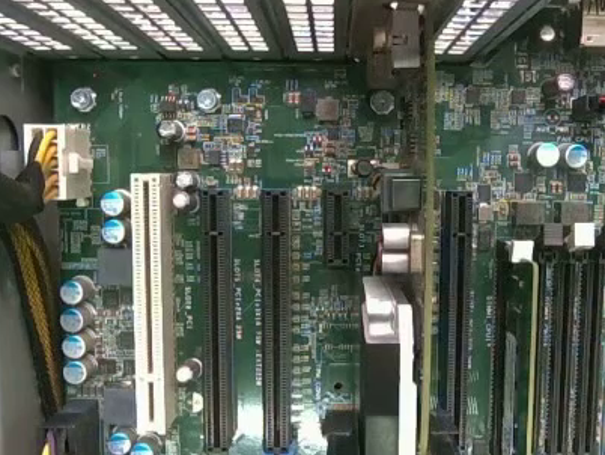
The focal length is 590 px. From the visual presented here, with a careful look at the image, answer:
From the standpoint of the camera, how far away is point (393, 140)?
202mm

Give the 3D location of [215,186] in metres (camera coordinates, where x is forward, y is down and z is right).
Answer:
(0.206, -0.014, -0.029)

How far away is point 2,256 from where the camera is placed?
0.624 ft

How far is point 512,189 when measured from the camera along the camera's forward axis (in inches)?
7.89

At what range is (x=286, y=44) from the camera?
179mm

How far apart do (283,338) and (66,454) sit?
7.7 cm

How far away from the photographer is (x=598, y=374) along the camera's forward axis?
0.200 m

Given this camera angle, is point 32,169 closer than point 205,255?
Yes

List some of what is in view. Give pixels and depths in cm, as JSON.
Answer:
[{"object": "gpu", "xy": [390, 372], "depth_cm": 12.8}]

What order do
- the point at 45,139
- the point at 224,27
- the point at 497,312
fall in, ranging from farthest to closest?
the point at 497,312, the point at 45,139, the point at 224,27

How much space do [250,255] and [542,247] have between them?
9.8 cm

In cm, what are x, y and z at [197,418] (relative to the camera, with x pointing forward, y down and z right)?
(21.3, 6.8, -3.7)

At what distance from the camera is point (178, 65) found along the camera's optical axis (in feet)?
0.671

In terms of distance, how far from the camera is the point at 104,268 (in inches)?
8.12

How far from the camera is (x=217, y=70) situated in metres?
0.204

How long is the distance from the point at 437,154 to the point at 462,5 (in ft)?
0.241

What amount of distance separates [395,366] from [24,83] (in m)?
0.154

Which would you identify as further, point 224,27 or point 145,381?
point 145,381
